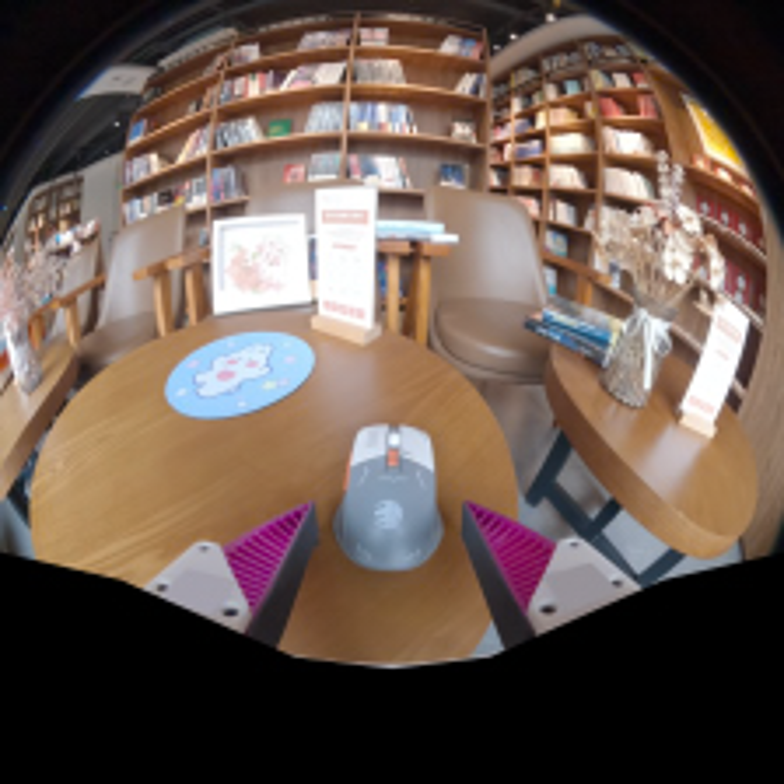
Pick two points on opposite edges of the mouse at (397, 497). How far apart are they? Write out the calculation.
Actual span ≈ 5.8 cm
Opposite edges: (344, 497), (435, 497)
Span in pixels = 435 - 344 = 91 px
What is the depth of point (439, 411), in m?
0.31
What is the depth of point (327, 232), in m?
0.38
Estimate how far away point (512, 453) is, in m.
1.08
